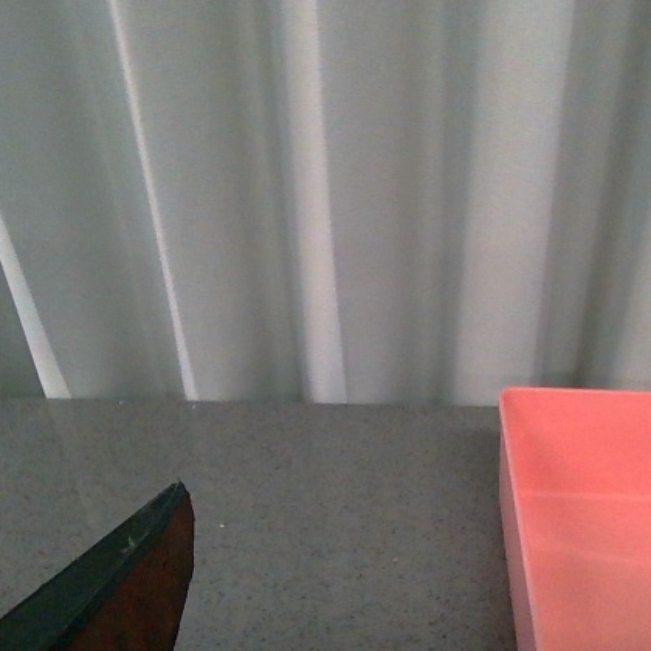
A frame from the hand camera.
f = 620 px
TCP approach offset of the pink bin at (628,628) (mm) ... 196
sideways and up-down fingertip shift to the pink bin at (628,628) (mm) ... 158 to the right, 302 down
